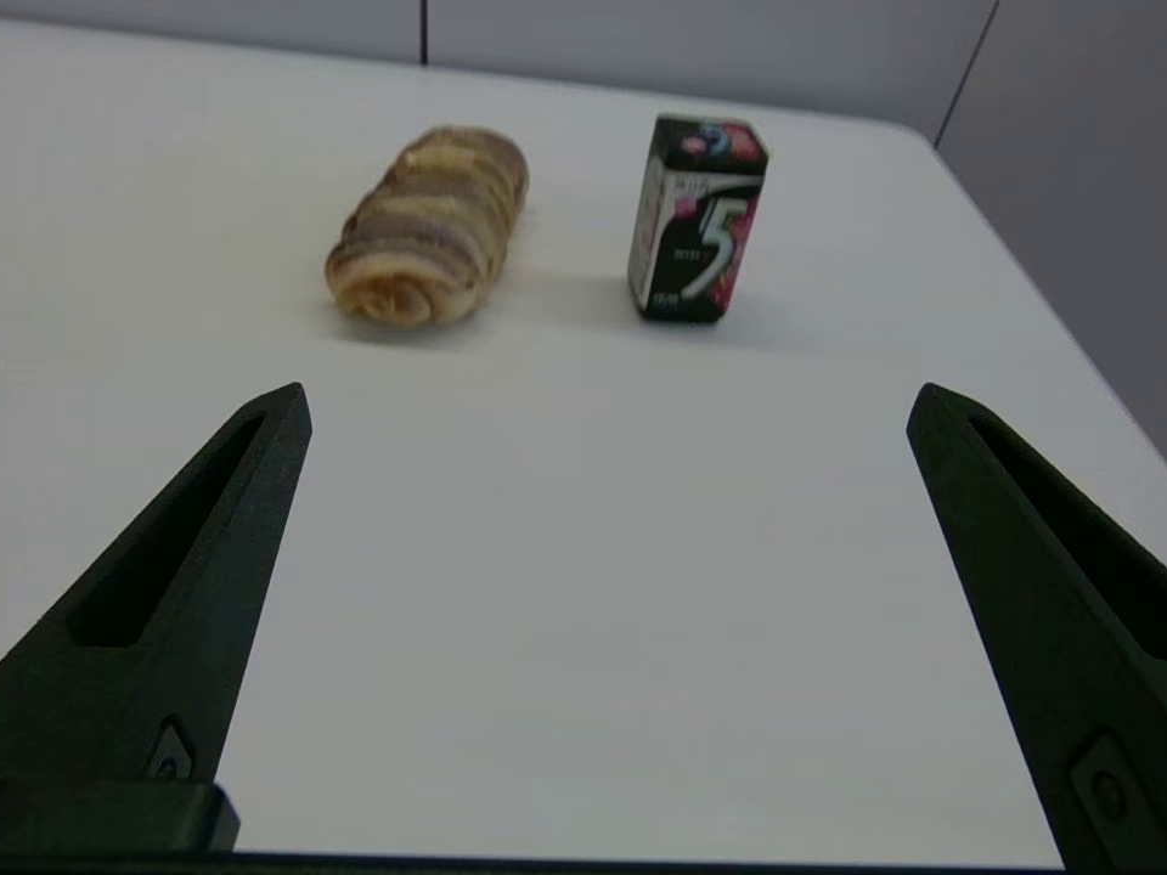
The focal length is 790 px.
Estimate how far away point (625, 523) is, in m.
0.270
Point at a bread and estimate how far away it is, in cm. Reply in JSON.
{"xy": [416, 259], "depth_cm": 31.4}
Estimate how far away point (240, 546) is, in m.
0.099
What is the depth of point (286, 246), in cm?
39.0
